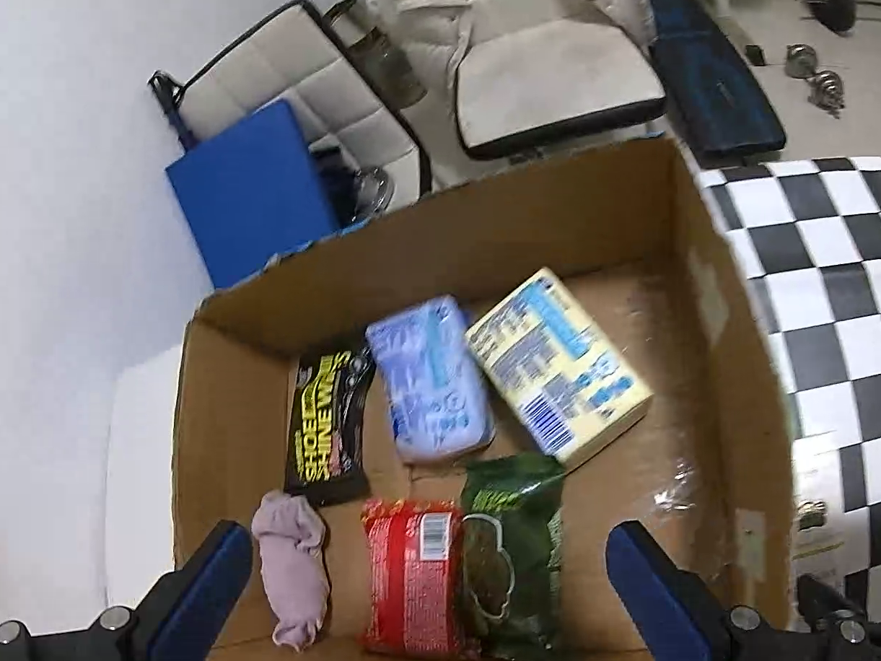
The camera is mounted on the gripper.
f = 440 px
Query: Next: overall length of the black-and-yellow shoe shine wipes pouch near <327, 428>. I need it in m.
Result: 0.123 meters
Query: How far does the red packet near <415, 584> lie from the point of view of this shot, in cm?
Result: 24.4 centimeters
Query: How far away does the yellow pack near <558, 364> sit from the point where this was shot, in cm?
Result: 21.9 centimeters
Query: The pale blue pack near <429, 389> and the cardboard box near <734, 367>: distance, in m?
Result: 0.175 meters
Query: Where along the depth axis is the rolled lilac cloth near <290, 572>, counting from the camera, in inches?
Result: 11.2 inches
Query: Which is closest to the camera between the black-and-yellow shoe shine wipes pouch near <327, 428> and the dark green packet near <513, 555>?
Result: the dark green packet
